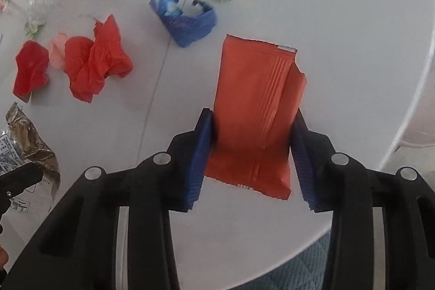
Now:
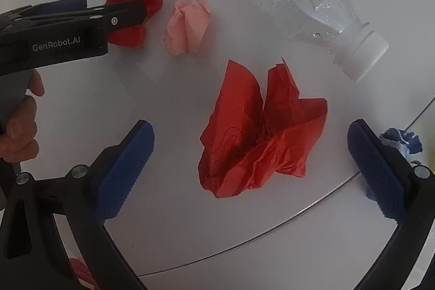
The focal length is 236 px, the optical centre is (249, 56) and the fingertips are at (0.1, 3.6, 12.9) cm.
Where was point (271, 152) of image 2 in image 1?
[94, 53]
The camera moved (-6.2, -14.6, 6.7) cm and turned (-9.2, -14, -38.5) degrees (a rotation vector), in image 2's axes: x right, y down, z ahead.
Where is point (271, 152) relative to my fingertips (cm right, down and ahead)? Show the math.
In image 1: (94, 53)
Lens distortion: too large to triangulate
Estimated depth ≈ 11.6 cm
Right of the camera ≈ 1.1 cm
Down from the camera ≈ 5.0 cm
Offset = (right, down, depth) - fingertips = (1.1, 5.0, 11.6) - (0.1, 3.6, 12.9) = (1.0, 1.4, -1.3) cm
Between the fingers? yes
